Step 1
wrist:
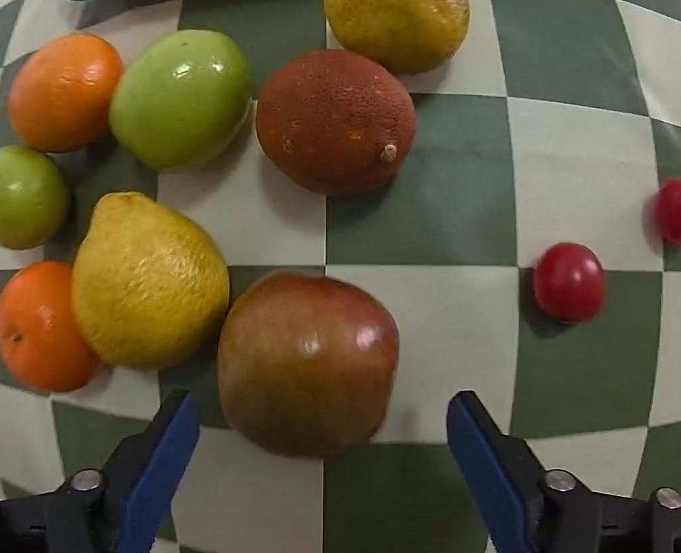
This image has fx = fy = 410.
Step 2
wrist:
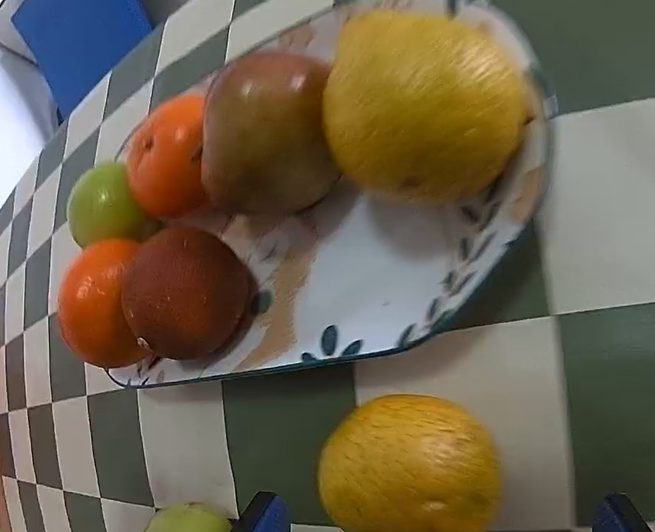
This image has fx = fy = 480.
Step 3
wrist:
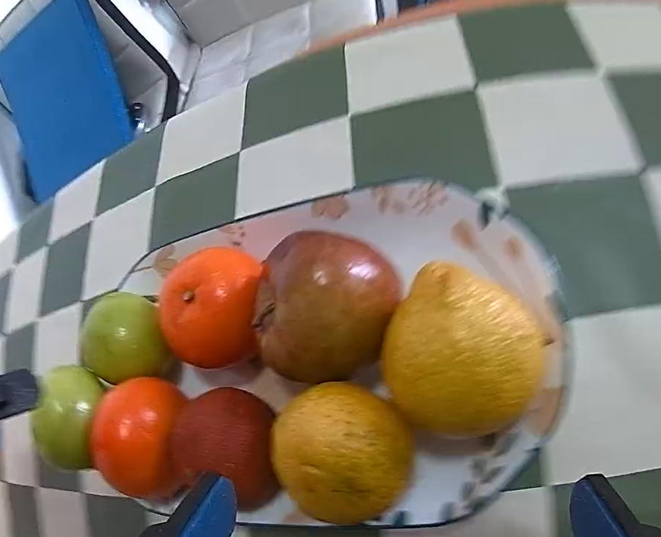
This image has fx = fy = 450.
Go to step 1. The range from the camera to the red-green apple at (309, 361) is 11.3 cm.
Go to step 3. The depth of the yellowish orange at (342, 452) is 14.7 cm.
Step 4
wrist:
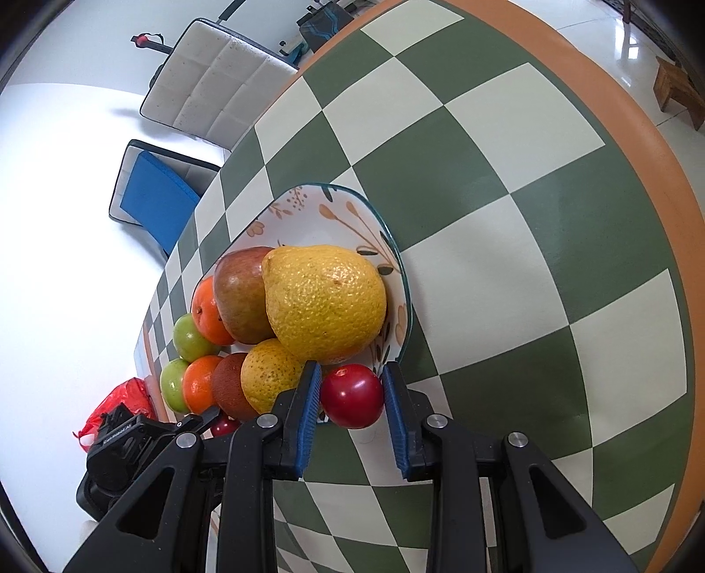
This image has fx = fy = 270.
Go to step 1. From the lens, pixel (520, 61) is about 15.9 cm away.
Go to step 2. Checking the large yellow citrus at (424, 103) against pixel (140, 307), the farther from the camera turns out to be pixel (140, 307).
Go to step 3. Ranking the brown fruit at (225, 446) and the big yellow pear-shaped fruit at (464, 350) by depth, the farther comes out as the brown fruit.
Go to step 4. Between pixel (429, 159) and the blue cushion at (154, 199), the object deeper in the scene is the blue cushion at (154, 199).
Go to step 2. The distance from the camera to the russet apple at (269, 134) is 15.6 cm.
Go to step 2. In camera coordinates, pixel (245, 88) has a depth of 15.8 cm.
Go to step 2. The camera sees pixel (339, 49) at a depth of 13.9 cm.
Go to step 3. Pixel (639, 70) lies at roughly 21.4 cm from the camera.
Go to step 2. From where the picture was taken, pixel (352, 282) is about 18.6 cm away.
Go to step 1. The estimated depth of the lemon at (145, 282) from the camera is 12.1 cm.
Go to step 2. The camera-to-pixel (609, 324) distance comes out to 13.6 cm.
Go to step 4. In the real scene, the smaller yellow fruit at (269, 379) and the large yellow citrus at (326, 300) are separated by 6.1 cm, point to point.
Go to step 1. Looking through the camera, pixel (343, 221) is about 16.8 cm away.
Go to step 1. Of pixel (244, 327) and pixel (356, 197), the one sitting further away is pixel (356, 197).
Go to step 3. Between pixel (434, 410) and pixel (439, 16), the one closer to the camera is pixel (434, 410).
